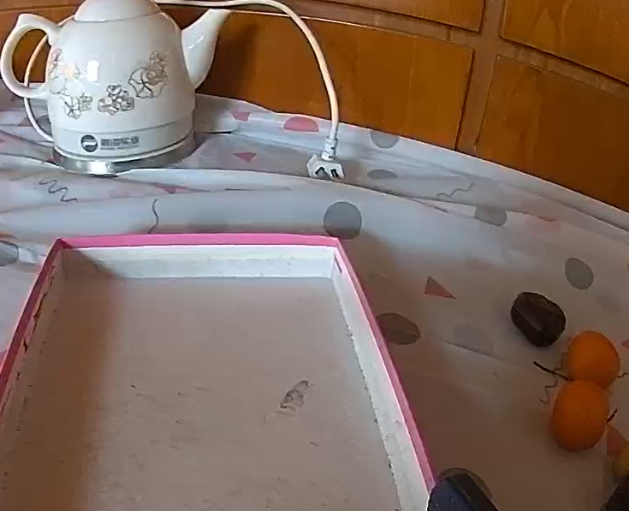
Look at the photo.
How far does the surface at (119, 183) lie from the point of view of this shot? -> Roughly 16.6 in from the viewpoint.
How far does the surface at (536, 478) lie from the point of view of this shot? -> Roughly 9.5 in from the viewpoint.
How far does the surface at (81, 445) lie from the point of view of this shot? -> Roughly 8.3 in from the viewpoint.
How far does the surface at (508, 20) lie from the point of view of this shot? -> Roughly 18.6 in from the viewpoint.
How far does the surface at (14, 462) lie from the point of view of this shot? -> Roughly 7.7 in from the viewpoint.
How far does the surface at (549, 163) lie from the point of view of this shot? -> Roughly 21.0 in from the viewpoint.
